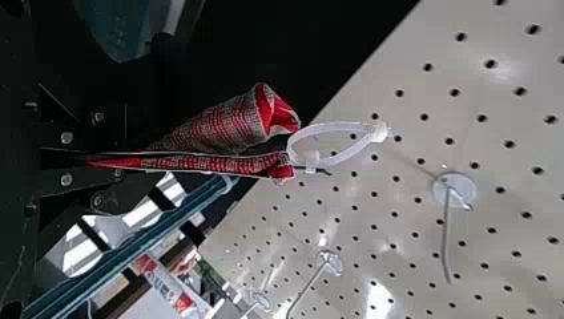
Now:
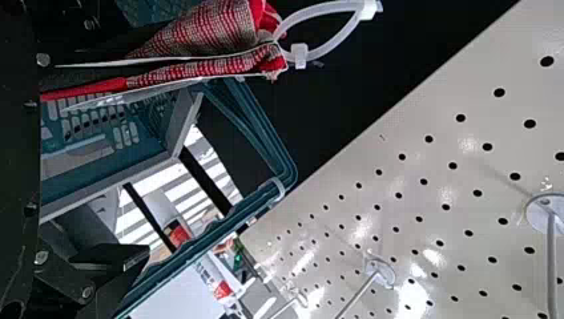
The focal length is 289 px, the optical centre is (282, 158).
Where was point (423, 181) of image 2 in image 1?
[353, 173]
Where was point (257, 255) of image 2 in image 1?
[218, 265]
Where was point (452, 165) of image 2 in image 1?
[374, 157]
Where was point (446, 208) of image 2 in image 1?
[374, 194]
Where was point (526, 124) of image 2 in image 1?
[422, 117]
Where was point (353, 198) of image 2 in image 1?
[298, 196]
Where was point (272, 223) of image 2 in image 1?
[228, 231]
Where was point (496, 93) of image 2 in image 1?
[398, 94]
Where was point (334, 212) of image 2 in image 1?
[283, 211]
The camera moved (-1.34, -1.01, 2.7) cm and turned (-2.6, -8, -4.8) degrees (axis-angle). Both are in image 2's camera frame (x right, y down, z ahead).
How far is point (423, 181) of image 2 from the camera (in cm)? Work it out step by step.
In image 1: (353, 173)
Lens distortion: small
With the camera's turn undone = (353, 173) rotated by (2.6, 8, 4.8) degrees = (396, 168)
Disparity in x = 396 - 423 = -27 px
Pixels from centre = 396 - 282 = 114 px
Depth = (focal length * move right - pixels from centre * move ahead) / disparity = (289 * (-1.34) - 114 * 2.7) / (-27) = (-387.26 - 307.8) / (-27) = -695.06 / (-27) = 25.7 cm
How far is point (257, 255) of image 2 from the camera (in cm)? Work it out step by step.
In image 1: (218, 265)
Lens distortion: small
With the camera's turn undone = (218, 265) rotated by (2.6, 8, 4.8) degrees = (252, 244)
Disparity in y = 244 - 255 = -11 px
Pixels from centre = 244 - 158 = 86 px
Depth = (focal length * move down - pixels from centre * move ahead) / disparity = (289 * (-1.01) - 86 * 2.7) / (-11) = (-291.89 - 232.2) / (-11) = -524.09 / (-11) = 47.6 cm
